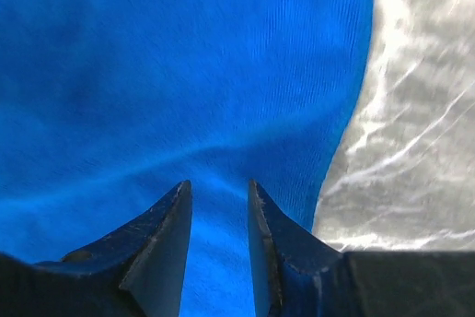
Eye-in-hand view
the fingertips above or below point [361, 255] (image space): Above.
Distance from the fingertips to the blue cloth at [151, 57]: 7.9cm.
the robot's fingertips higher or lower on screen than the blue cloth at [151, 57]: Lower.
